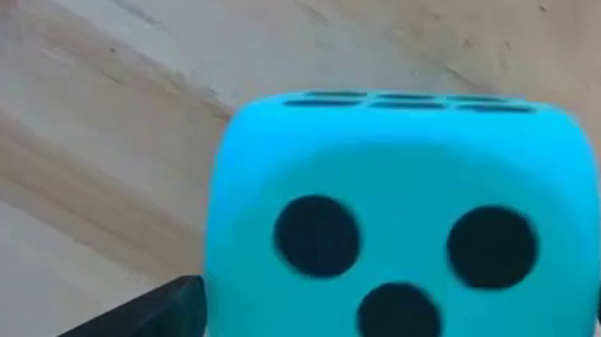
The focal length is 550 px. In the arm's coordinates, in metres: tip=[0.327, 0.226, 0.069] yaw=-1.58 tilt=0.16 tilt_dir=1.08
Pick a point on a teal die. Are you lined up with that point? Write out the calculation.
Teal die: pixel (400, 306)
Where the gripper would land: (418, 304)
Offset right in the picture ≈ -0.003 m
Offset up in the picture ≈ 0.000 m
Picture right, in the arm's axes = (cos(yaw), sin(yaw)) = (cos(-1.58), sin(-1.58)) = (-0.009, -1.000)
Picture up, in the arm's axes = (-sin(yaw), cos(yaw)) = (1.000, -0.009)
Move = offset right × picture right + offset up × picture up = -0.003 × (-0.009, -1.000) + 0.000 × (1.000, -0.009) = (0.000, 0.003) m
Goal = tip + move = (0.327, 0.226) + (0.000, 0.003) = (0.327, 0.229) m
Distance to move = √(0.000² + 0.003²) = 0.003 m
Lined up (within 0.02 m)? 0.003 < 0.02, so yes
